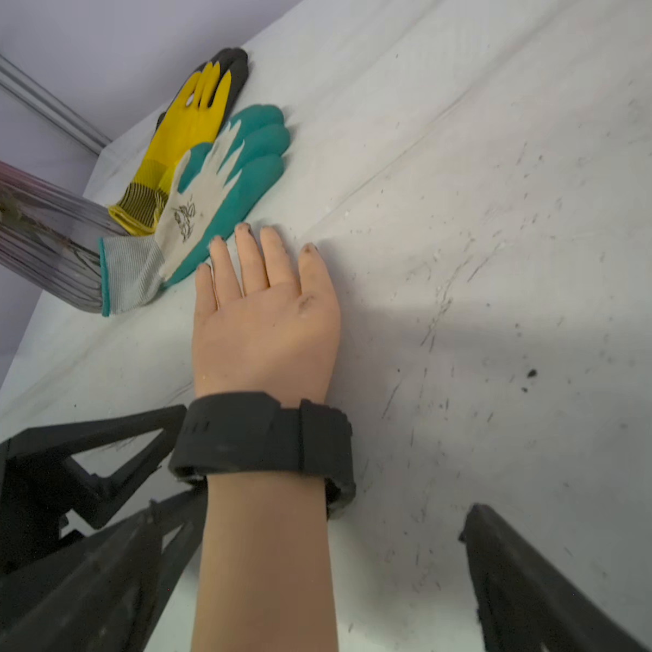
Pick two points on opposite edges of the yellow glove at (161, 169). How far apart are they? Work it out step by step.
Physical size ≈ 19.5 cm
Endpoints: (124, 228), (227, 67)
Apparent size = √((227 - 124)² + (228 - 67)²) = 191 px
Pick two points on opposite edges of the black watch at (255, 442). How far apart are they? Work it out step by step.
Physical size ≈ 7.3 cm
Endpoints: (182, 426), (352, 464)
Apparent size = √((352 - 182)² + (464 - 426)²) = 174 px
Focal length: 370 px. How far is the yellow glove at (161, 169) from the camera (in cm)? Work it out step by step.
Distance from the camera = focal length × physical size / apparent size = 370 × 19.5 / 191 = 37.8 cm
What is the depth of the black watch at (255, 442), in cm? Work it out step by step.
Distance from the camera = focal length × physical size / apparent size = 370 × 7.3 / 174 = 15.5 cm
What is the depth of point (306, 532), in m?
0.13
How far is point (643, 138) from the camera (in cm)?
15.0
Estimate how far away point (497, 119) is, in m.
0.19
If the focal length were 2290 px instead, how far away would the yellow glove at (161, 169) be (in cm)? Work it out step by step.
Distance from the camera = focal length × physical size / apparent size = 2290 × 19.5 / 191 = 233.8 cm
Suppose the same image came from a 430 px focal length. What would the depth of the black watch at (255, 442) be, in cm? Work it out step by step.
Distance from the camera = focal length × physical size / apparent size = 430 × 7.3 / 174 = 18.0 cm
